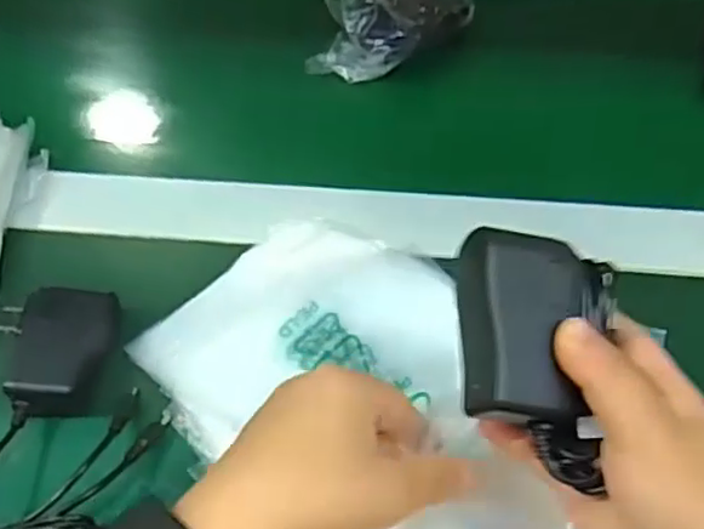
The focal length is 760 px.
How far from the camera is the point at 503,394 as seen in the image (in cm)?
27.3

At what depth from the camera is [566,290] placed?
29.2 cm

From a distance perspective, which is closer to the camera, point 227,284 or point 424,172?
point 227,284

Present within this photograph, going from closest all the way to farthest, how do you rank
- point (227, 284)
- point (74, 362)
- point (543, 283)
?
point (543, 283), point (74, 362), point (227, 284)

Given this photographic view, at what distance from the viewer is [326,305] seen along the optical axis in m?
0.413

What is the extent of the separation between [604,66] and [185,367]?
1.476 feet

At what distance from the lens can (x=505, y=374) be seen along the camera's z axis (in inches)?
10.81

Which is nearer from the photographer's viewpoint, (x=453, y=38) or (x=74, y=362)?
(x=74, y=362)

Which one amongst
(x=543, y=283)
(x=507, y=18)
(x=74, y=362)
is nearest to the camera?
(x=543, y=283)

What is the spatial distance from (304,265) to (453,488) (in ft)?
0.596

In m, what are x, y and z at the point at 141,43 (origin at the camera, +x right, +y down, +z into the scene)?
(-0.723, -0.745, 2.763)

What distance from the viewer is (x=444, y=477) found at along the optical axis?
29.3cm

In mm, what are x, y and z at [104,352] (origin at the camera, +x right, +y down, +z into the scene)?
(-136, 49, 418)

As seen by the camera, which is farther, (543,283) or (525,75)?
(525,75)

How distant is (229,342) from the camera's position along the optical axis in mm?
405

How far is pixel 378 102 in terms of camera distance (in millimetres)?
647

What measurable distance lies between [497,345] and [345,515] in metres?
0.083

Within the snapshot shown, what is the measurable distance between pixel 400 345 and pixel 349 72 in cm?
26.6

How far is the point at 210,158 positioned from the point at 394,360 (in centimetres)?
247.8

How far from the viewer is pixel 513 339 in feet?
0.911

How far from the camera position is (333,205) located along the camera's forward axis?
1.603 feet

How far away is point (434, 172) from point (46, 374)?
1.284 ft

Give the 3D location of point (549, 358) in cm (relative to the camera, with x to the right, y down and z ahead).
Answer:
(7.3, 3.5, 27.9)
